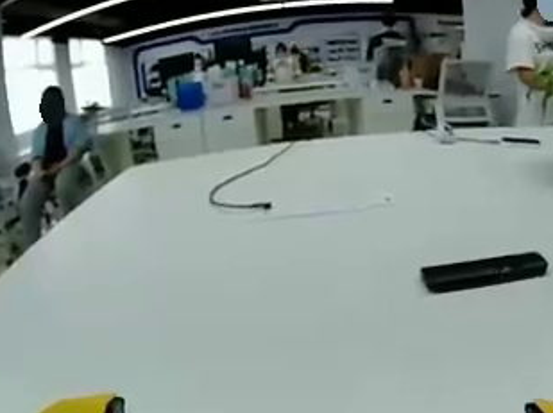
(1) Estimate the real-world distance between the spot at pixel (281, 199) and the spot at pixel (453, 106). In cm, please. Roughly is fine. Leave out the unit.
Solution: 234
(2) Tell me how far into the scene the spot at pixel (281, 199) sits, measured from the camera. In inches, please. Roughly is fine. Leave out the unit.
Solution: 27
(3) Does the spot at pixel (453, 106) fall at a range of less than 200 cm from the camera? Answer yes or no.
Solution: No
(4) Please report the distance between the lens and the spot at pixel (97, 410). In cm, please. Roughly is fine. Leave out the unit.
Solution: 9
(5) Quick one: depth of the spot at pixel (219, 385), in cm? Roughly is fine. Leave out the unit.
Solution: 29
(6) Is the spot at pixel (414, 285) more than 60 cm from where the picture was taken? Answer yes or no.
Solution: No
